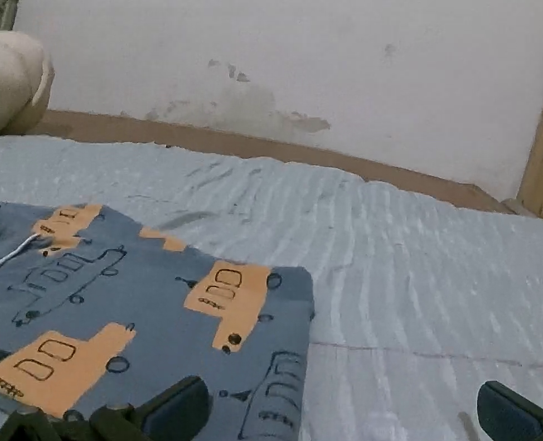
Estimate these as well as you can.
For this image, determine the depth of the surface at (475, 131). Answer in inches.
52.2 inches
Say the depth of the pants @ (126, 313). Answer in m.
0.203 metres
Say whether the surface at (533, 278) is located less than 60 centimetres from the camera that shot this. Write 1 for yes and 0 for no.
1
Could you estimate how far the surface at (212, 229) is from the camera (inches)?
14.4 inches
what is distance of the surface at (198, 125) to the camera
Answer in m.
1.512 metres
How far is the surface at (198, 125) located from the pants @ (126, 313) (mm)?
1382 millimetres
